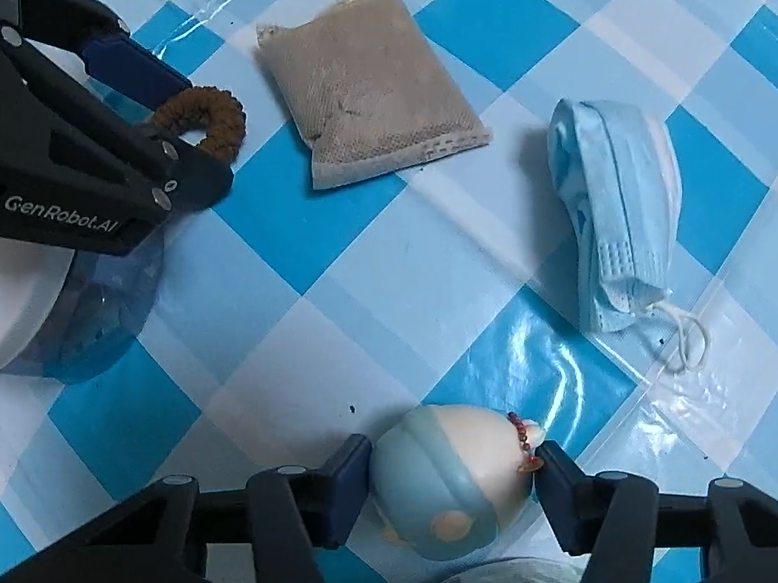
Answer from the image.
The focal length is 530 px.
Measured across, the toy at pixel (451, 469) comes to 1.7 inches.
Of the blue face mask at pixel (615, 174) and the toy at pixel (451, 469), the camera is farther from the blue face mask.
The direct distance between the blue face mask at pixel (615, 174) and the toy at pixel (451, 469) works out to 4.0 inches.
